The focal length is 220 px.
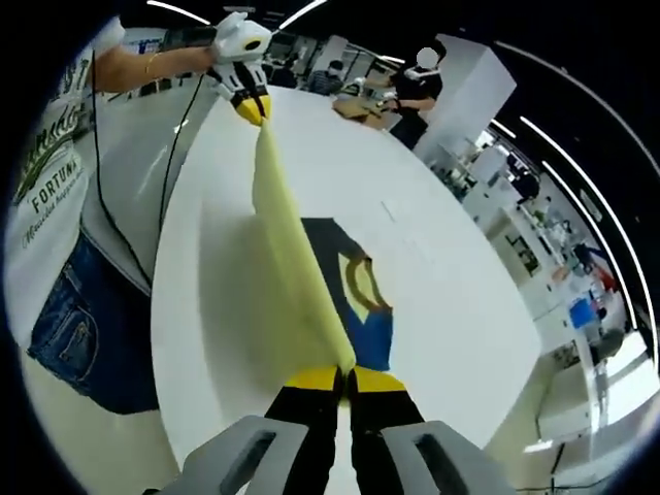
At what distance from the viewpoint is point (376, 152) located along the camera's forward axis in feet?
3.036

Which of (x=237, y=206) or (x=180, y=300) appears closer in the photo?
(x=180, y=300)

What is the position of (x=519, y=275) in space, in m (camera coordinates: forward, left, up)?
(3.148, -3.396, -0.231)

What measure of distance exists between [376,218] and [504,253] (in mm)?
4264

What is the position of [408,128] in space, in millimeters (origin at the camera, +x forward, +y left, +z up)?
(1463, -549, 1096)

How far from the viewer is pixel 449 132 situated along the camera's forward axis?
7.355 ft

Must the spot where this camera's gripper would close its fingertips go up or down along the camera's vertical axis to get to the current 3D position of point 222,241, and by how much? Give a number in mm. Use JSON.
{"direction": "up", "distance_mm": 94}

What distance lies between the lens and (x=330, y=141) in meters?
0.801

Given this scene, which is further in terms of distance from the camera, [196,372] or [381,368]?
[381,368]

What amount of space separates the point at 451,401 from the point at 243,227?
51.8 cm

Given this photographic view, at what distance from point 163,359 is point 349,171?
2.302ft

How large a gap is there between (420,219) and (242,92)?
611 millimetres

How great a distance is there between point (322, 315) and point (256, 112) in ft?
0.974

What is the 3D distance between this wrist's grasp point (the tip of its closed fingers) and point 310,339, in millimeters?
33

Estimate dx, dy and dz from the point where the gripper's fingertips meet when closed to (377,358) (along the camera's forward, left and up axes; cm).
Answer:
(19.7, -4.8, -9.6)

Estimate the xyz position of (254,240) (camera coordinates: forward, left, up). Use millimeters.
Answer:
(373, 157, 42)

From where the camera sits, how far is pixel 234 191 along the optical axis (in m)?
0.431

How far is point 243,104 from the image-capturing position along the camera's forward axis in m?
0.229

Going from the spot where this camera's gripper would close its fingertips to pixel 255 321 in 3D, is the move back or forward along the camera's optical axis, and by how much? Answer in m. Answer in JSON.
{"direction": "forward", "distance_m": 0.163}

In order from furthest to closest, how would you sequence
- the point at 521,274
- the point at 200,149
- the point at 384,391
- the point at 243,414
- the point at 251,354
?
the point at 521,274 → the point at 200,149 → the point at 251,354 → the point at 243,414 → the point at 384,391

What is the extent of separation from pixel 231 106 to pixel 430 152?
2527 mm

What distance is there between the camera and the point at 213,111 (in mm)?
681

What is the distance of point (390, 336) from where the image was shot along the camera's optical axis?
0.358 metres

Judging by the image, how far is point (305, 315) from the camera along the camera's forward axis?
0.143 m

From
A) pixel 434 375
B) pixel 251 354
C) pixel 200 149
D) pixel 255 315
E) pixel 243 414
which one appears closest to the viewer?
pixel 243 414

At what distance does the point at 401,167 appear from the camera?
0.924 meters

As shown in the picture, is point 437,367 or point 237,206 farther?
point 237,206
